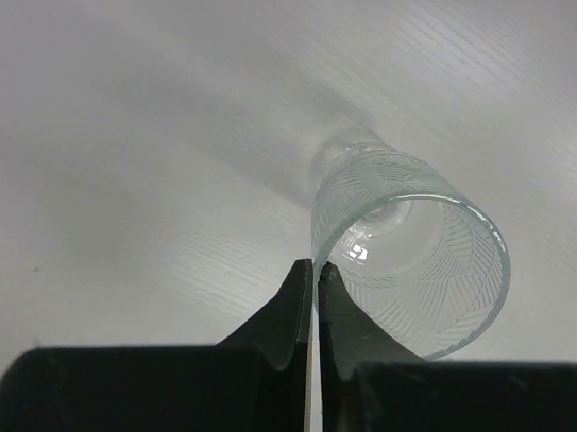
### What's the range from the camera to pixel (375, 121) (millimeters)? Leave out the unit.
253

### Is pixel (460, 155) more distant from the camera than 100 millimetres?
Yes.

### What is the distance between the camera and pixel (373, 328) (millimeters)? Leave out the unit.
87

